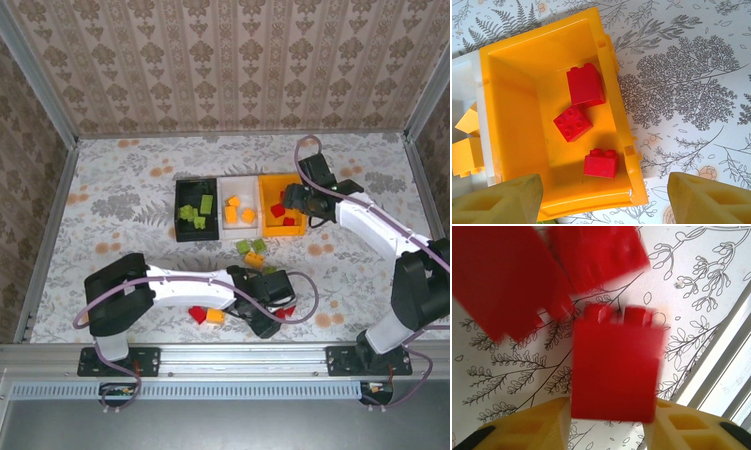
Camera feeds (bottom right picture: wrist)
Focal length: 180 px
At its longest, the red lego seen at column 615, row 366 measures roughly 2.0 inches.
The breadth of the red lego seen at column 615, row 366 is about 1.4 inches.
